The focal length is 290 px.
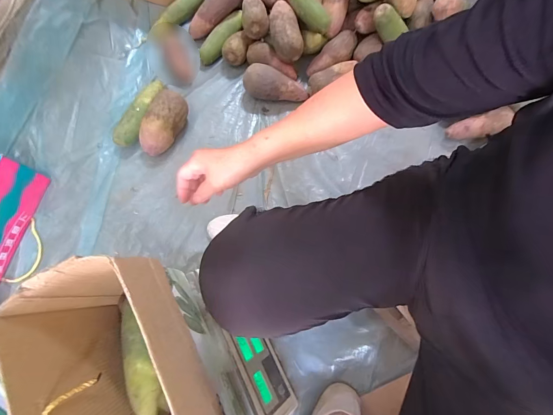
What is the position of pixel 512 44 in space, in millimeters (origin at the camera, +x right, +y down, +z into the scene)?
(160, -110, 199)

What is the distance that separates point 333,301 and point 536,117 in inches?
8.92

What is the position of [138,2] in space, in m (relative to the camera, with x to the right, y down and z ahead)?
(-0.418, -0.618, 0.889)

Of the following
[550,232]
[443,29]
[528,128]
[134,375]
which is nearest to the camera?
[550,232]

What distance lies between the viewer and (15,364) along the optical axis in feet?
0.998

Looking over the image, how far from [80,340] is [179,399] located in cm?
20.4

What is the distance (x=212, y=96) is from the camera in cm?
80.7

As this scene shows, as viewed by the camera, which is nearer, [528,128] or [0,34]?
[528,128]

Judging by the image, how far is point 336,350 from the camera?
0.652 metres

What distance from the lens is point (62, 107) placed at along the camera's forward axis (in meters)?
0.790

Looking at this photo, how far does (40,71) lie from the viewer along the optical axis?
2.616ft

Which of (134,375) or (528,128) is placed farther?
(134,375)

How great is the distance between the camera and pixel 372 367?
64.7 centimetres

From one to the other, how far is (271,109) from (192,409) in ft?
2.251

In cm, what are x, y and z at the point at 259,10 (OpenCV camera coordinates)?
(-4.2, -49.1, 73.5)

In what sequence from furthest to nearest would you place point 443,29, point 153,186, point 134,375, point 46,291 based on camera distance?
point 153,186 → point 134,375 → point 46,291 → point 443,29

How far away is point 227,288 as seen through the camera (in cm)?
26.0

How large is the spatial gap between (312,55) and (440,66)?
658 millimetres

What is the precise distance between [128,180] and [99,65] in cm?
35.6

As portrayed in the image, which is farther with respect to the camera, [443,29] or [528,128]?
[443,29]

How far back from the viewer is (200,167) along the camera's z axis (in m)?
0.401

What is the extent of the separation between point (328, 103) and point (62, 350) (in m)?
0.448

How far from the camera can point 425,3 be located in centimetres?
74.2
